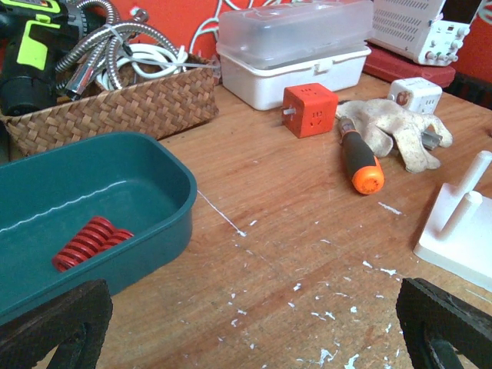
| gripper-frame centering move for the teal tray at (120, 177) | Left: 0.157 m, then down: 0.068 m |
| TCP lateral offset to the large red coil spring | Left: 0.138 m |
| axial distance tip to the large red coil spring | 0.146 m |
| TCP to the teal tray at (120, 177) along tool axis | 0.248 m |
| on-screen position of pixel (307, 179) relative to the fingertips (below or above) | Above |
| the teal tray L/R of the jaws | Left |
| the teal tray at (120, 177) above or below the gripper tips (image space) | Above |
